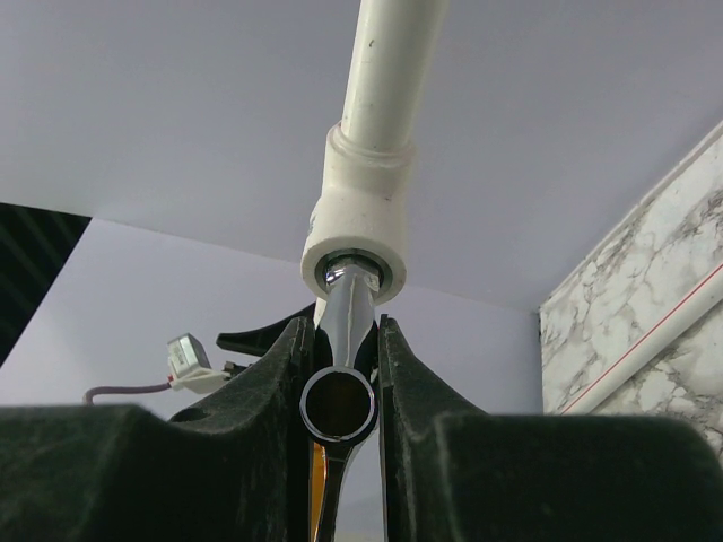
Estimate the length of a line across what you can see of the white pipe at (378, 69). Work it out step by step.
True span ≈ 2.3 cm
Edge pixels: (352, 65), (424, 78)
Span in the image = √((424 − 352)² + (78 − 65)²) = 73 px
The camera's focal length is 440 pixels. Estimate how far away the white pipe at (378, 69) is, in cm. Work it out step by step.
Distance = focal length × true span / span in the image = 440 × 2.3 / 73 = 13.9 cm
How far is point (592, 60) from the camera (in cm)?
47.3
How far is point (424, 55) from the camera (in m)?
0.133
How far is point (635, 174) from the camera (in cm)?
58.6
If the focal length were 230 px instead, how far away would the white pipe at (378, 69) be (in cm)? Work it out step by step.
Distance = focal length × true span / span in the image = 230 × 2.3 / 73 = 7.2 cm
